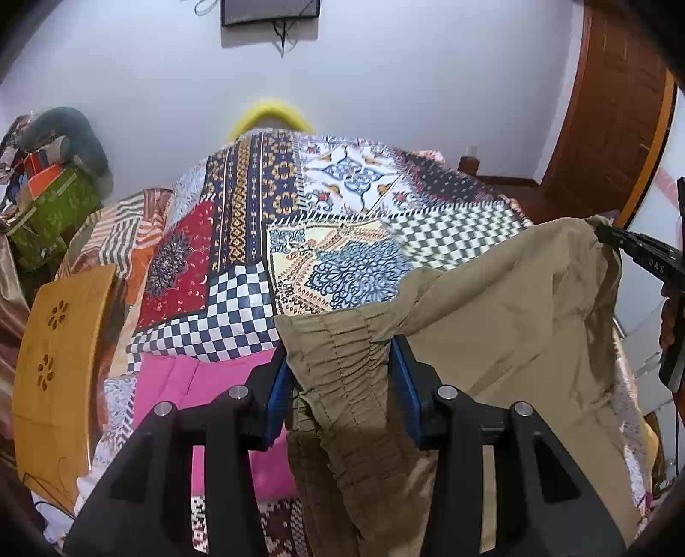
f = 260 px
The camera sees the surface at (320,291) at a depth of 0.301 metres.
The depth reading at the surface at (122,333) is 0.317 metres.
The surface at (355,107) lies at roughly 1.112 metres from the camera.
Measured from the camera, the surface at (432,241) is 0.386 metres away.
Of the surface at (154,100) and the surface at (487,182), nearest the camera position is the surface at (154,100).
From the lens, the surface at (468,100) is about 1.165 metres away.
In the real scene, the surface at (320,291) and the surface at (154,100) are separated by 1.239 metres, point to point.
